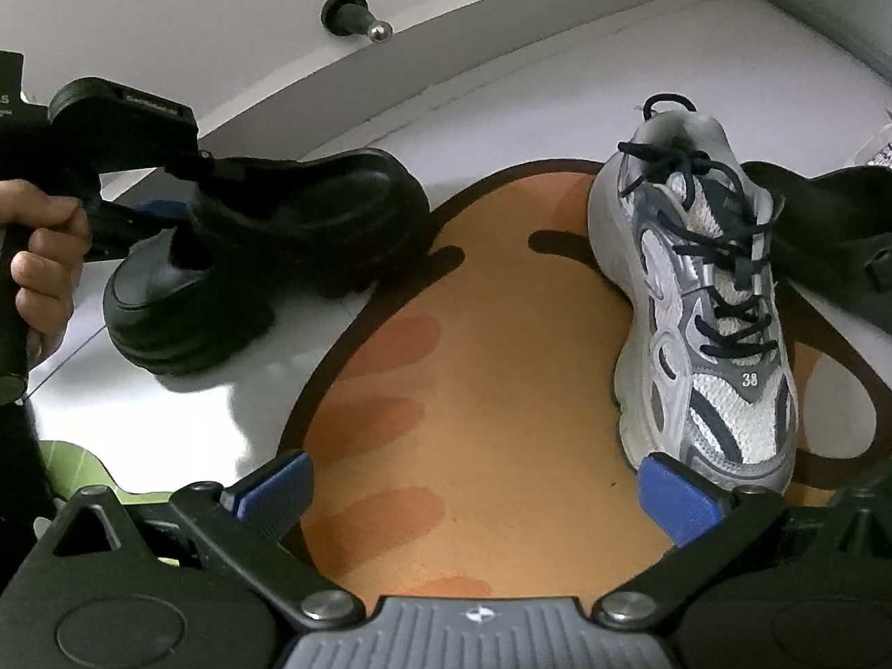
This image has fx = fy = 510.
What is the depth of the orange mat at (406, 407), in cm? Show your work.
Actual size ≈ 21.6 cm
Opposite edges: (286, 427), (611, 375)
Apparent size = √((611 − 286)² + (427 − 375)²) = 329 px
Distance = focal length × actual size ÷ apparent size = 510 × 21.6 ÷ 329 = 33.5 cm
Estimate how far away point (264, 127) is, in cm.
38.8
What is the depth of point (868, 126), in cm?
44.4
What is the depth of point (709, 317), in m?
0.230
